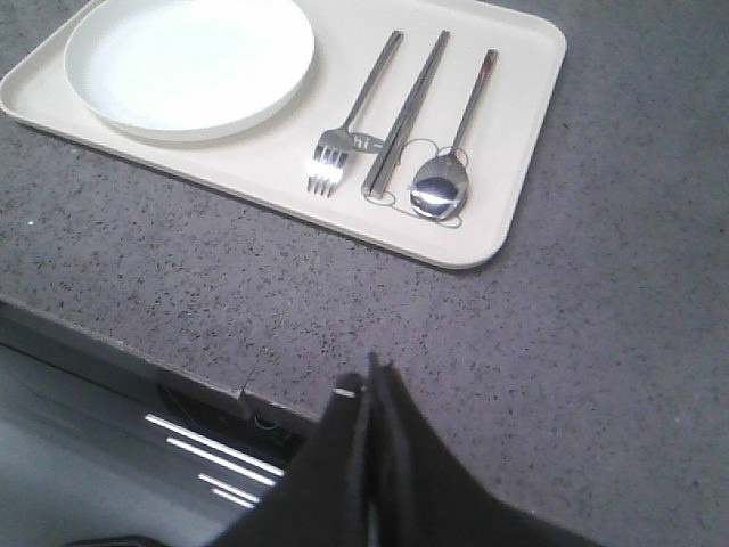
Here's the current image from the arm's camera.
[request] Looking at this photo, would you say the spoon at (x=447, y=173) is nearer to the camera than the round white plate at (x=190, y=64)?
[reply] yes
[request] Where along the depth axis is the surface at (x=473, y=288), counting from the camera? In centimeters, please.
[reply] The distance between the lens and the surface at (x=473, y=288) is 34.2 cm.
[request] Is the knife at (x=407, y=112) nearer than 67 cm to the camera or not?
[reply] yes
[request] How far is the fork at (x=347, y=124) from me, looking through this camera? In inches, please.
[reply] Measured from the camera, the fork at (x=347, y=124) is 16.1 in away.
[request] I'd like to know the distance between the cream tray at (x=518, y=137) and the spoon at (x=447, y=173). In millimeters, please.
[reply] The direct distance between the cream tray at (x=518, y=137) and the spoon at (x=447, y=173) works out to 75 mm.
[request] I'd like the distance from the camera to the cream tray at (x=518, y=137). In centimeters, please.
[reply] The distance between the lens and the cream tray at (x=518, y=137) is 41.1 cm.
